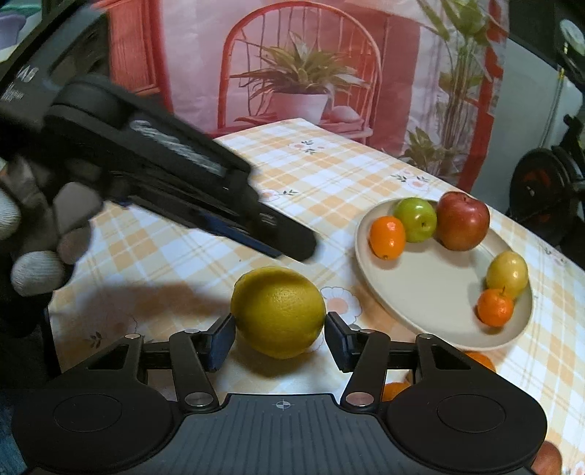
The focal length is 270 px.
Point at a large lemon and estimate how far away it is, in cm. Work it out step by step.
Position in the image: (277, 307)
Edge pixels: (233, 292), (320, 330)
Size in pixels = √((320 - 233)² + (330 - 292)²) = 95 px
Actual size ≈ 5.0 cm
Distance from the camera = focal length · actual size / size in pixels = 270 · 5.0 / 95 = 14.2 cm
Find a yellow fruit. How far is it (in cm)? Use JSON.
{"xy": [508, 269], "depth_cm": 18.3}
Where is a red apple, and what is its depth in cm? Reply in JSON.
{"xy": [461, 216], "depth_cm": 21.9}
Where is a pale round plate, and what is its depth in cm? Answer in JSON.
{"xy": [431, 287], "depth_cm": 21.8}
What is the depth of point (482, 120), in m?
0.647
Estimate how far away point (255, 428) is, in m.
0.048
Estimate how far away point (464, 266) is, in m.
0.235
